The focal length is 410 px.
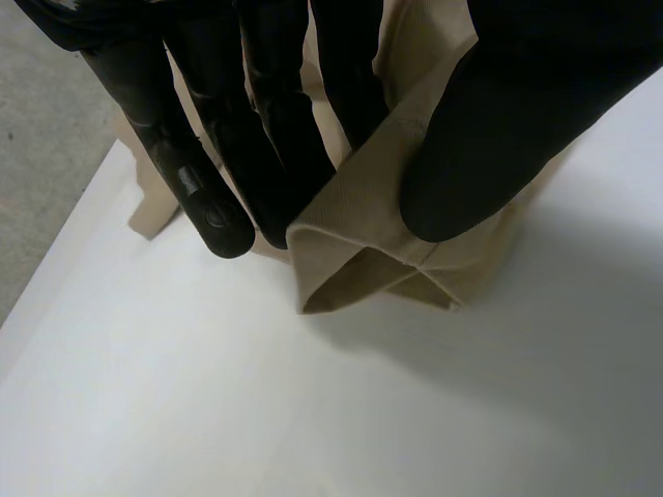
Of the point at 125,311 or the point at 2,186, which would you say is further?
the point at 2,186

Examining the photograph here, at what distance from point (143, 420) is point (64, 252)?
35.9cm

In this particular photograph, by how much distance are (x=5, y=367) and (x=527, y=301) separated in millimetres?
553

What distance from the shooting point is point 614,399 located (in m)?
0.112

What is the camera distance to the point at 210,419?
0.641 feet

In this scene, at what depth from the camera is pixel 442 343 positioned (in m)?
0.146

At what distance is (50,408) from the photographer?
1.062 ft

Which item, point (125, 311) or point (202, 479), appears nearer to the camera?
point (202, 479)

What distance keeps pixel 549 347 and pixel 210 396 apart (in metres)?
0.156

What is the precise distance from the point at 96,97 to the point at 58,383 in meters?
0.393

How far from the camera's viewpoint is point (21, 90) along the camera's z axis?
0.495m

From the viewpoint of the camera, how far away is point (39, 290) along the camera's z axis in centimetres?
49.6

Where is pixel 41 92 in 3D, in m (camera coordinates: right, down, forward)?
(-0.366, -0.201, 0.508)

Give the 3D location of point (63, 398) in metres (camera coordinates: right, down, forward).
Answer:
(-0.210, 0.114, 0.314)

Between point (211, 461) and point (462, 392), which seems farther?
point (211, 461)

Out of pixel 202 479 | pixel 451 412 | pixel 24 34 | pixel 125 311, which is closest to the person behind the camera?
pixel 451 412

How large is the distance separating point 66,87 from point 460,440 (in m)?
0.615

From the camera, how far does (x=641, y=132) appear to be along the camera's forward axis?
0.142m

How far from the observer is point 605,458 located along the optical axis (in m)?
0.107

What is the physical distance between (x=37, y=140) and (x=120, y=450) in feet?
1.525

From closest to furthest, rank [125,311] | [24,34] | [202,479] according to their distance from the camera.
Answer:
1. [202,479]
2. [125,311]
3. [24,34]

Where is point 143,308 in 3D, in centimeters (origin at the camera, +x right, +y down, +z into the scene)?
(-13.6, 4.1, 29.2)

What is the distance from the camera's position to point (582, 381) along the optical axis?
0.118 metres
